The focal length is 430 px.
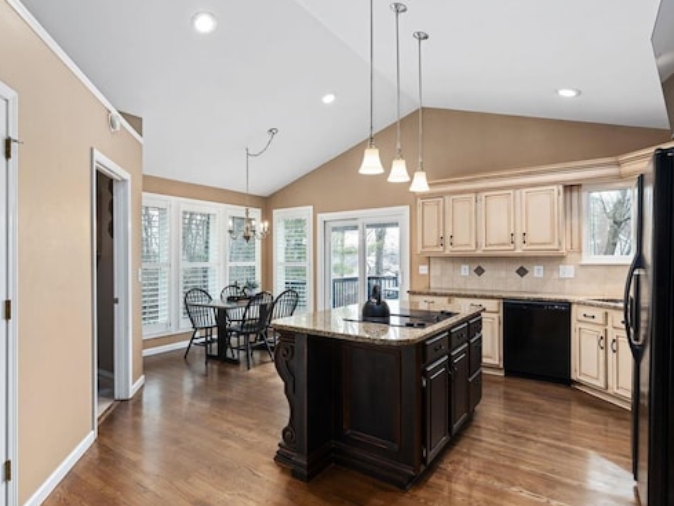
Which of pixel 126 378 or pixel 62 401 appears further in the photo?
pixel 126 378

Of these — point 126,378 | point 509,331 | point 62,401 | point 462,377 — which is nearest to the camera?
point 62,401

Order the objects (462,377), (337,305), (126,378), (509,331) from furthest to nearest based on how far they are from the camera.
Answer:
(337,305), (509,331), (126,378), (462,377)

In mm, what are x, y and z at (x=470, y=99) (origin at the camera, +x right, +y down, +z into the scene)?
(1474, -1710, 4961)

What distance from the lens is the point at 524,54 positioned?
133 inches

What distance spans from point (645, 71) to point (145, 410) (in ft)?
15.5

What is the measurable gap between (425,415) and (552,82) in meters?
3.05

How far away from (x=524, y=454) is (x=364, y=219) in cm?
404

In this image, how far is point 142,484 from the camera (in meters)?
2.40

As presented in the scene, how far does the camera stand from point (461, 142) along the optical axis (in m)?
5.67

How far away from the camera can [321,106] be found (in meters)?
5.17

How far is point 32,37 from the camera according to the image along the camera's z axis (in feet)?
7.06

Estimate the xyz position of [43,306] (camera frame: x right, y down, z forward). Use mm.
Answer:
(-1677, 306, 2297)

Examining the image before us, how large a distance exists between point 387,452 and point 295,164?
4803 mm

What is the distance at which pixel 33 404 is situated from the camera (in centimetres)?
217

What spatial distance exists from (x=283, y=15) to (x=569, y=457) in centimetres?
386

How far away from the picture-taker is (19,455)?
6.64ft

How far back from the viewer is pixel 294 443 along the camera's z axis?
2658 mm

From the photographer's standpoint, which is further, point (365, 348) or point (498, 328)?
point (498, 328)

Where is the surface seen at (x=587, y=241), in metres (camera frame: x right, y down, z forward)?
(2.68, -0.12, 4.89)

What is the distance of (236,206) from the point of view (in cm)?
685

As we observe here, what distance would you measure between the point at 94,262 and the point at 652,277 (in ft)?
11.1

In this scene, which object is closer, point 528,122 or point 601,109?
point 601,109
